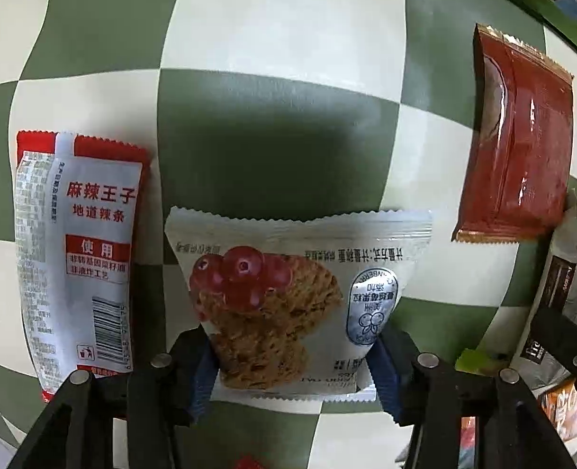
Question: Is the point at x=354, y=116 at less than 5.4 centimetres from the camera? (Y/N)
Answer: N

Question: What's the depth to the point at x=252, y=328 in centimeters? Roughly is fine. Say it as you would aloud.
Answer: nine centimetres

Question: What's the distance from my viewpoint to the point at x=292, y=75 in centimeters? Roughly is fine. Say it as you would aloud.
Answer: eight centimetres

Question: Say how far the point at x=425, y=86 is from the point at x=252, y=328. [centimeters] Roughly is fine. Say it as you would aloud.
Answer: ten centimetres

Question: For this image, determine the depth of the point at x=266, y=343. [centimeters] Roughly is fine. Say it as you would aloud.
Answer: nine centimetres

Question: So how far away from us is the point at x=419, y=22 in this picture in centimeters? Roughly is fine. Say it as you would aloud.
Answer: eight centimetres

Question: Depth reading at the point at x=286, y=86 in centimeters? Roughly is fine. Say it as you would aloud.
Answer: nine centimetres

